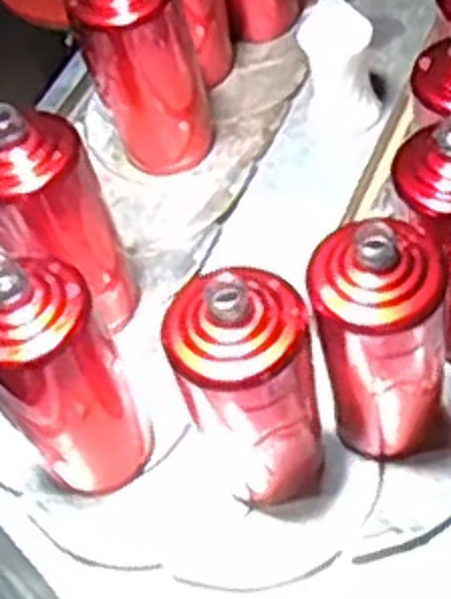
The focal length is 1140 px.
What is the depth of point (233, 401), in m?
0.673
